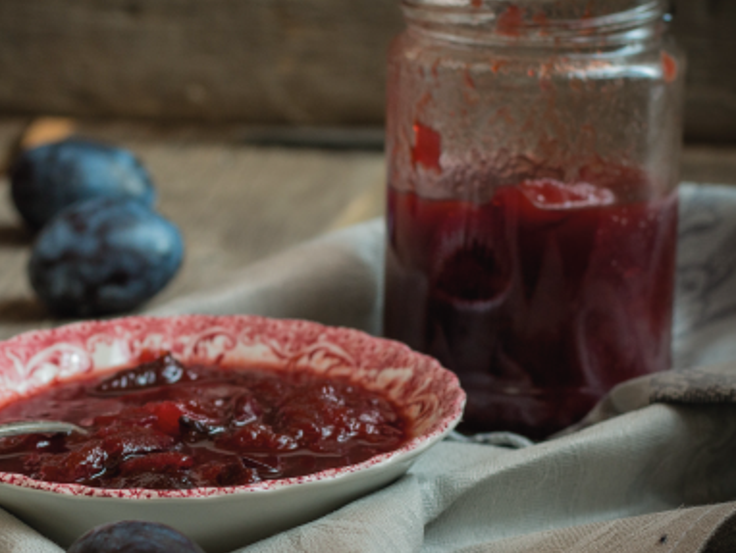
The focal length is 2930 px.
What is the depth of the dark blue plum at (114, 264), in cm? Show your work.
Edge pixels: (29, 256), (183, 256)
Real size ≈ 5.2 cm
Size in the image = 183 − 29 = 154 px
Distance = focal length × real size ÷ size in the image = 2930 × 5.2 ÷ 154 = 98.9 cm
